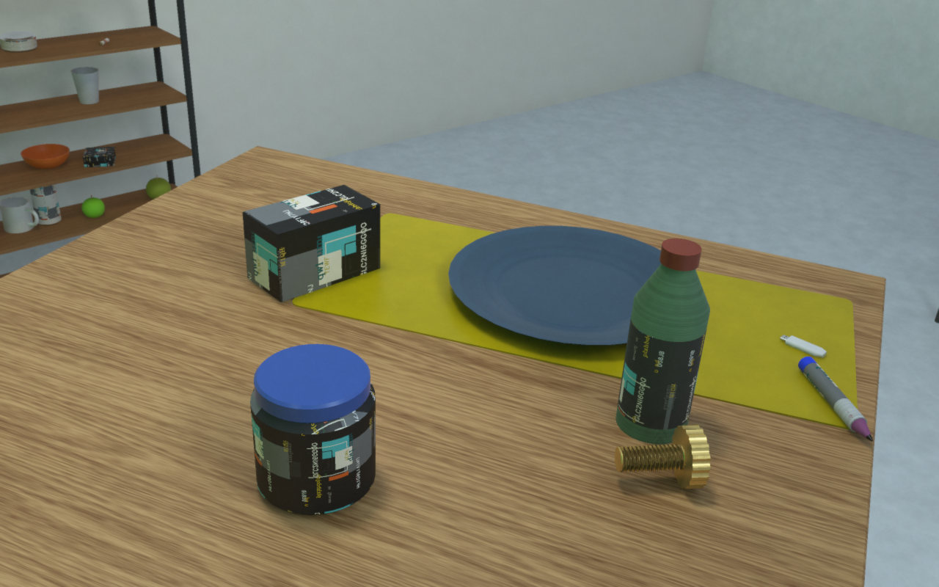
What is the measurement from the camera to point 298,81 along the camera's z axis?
3425 millimetres

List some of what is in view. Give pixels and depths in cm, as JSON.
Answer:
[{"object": "box", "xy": [312, 241], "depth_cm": 92.5}, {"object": "plate", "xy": [555, 282], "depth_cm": 98.7}]

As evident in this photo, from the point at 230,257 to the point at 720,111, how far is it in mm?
3787

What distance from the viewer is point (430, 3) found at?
12.068ft

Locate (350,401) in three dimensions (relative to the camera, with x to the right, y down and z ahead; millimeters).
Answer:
(-81, 74, 633)

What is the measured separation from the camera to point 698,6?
480.3 centimetres

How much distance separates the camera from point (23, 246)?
2493 millimetres

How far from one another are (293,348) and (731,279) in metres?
0.538

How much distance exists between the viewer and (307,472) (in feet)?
2.106

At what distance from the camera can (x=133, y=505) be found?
668 millimetres

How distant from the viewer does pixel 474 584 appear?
0.618m

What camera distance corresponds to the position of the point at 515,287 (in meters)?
0.971

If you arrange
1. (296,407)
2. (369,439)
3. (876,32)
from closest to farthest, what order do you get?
1. (296,407)
2. (369,439)
3. (876,32)

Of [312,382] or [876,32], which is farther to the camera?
[876,32]

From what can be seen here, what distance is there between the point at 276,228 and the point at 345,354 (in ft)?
0.876

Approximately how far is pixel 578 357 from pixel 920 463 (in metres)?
1.607

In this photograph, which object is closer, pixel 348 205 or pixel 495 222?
pixel 348 205

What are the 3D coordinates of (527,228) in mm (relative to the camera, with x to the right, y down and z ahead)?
(67, -75, 1070)
